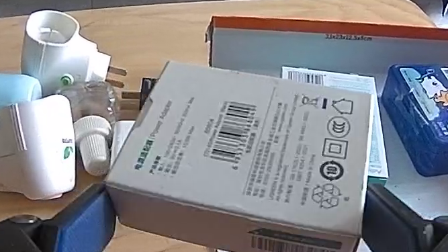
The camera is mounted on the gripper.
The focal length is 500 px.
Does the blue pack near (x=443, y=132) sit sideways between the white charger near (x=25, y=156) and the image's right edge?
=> Yes
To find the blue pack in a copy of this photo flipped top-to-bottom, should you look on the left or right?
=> Right
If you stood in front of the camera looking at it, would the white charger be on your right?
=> Yes
